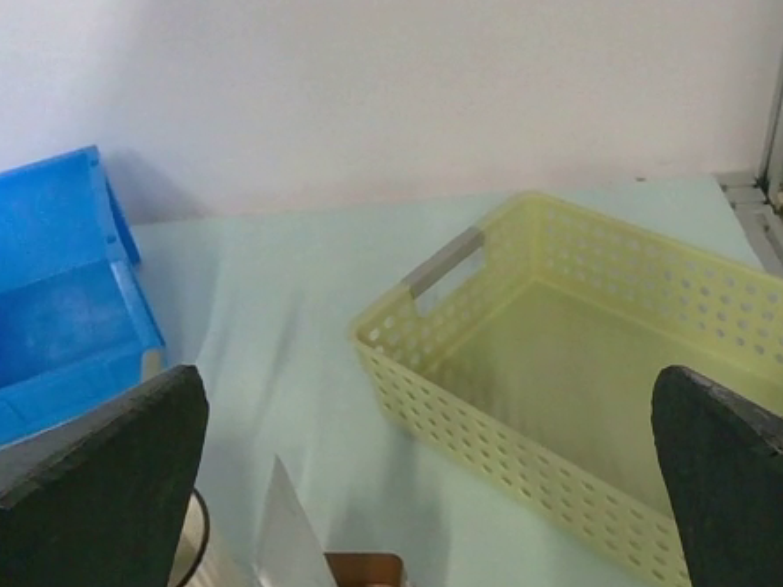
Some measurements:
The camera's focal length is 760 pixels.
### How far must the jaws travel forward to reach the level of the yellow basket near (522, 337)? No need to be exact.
Approximately 26 cm.

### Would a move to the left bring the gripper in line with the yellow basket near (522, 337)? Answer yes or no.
no

